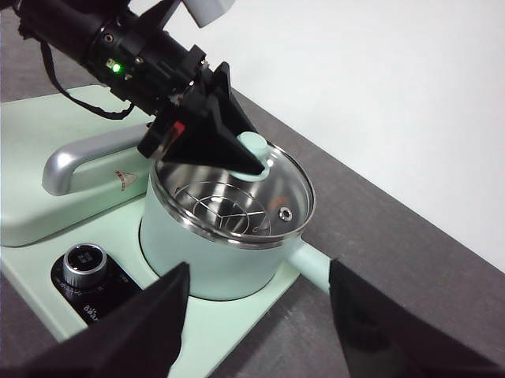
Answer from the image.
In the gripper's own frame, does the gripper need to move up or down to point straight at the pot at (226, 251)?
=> down
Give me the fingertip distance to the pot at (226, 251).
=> 169 millimeters
